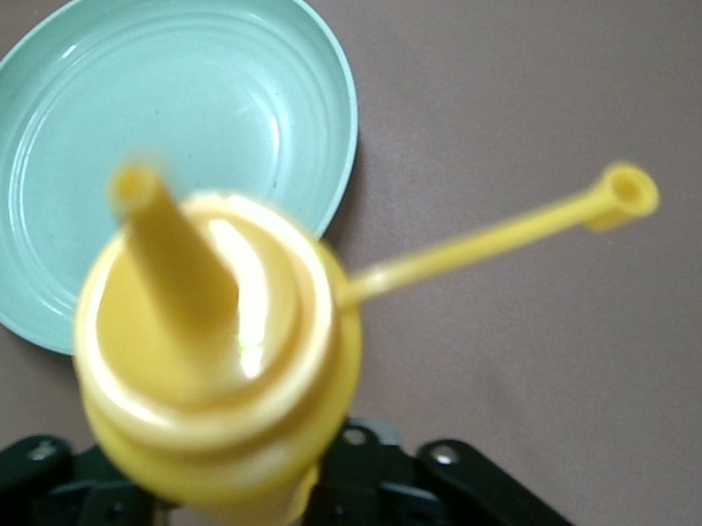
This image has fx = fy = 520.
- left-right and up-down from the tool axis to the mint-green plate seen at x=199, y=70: Left by 1.5 inches / up by 4.6 inches
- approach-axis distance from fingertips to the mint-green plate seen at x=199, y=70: 4.7 inches
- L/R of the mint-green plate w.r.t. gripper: Left
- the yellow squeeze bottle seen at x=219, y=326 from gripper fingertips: 2.7 inches
